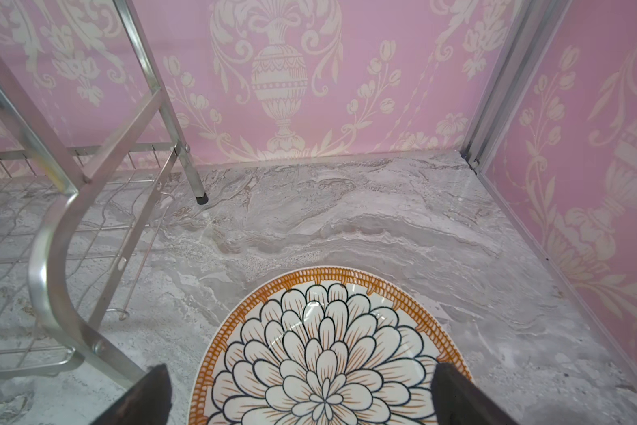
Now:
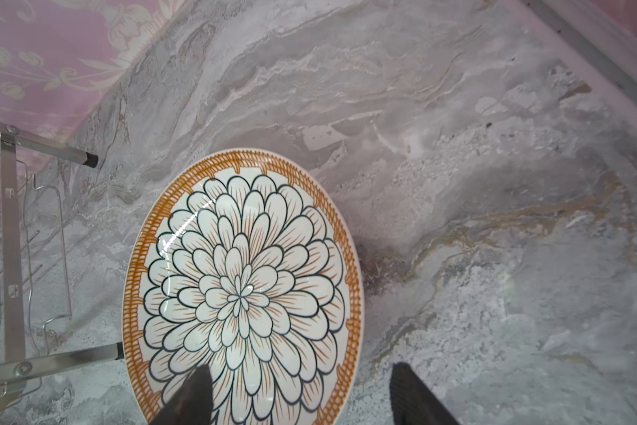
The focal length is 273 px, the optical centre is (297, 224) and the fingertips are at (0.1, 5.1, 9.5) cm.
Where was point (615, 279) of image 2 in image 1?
out of view
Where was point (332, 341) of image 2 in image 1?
out of view
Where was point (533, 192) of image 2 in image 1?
out of view
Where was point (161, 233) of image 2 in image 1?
[272, 299]
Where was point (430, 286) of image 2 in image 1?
out of view
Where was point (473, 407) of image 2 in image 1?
out of view
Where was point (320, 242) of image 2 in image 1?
[428, 392]
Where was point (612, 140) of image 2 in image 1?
out of view
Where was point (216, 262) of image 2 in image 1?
[307, 353]
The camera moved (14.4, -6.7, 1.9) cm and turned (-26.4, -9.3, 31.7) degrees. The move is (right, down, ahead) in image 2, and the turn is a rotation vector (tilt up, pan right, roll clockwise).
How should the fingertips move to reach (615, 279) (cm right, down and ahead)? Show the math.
In image 1: out of view, so can't triangulate
Depth ≈ 13.5 cm
Right of the camera = (x - centre x) * depth / focal length = (615 - 297) * 13.5 / 273 = 15.7 cm
Down from the camera = (y - centre y) * depth / focal length = (279 - 224) * 13.5 / 273 = 2.7 cm
From the fingertips = (right, down, depth) - fingertips = (15.7, 2.7, 13.5) - (0.1, 5.1, 9.5) = (15.6, -2.4, 4.0) cm
Between the fingers? no
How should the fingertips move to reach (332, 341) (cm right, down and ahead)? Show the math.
In image 1: out of view, so can't triangulate
Depth ≈ 17.5 cm
Right of the camera ≈ 2.2 cm
Down from the camera ≈ 6.9 cm
From the fingertips = (right, down, depth) - fingertips = (2.2, 6.9, 17.5) - (0.1, 5.1, 9.5) = (2.1, 1.8, 8.0) cm
Between the fingers? no
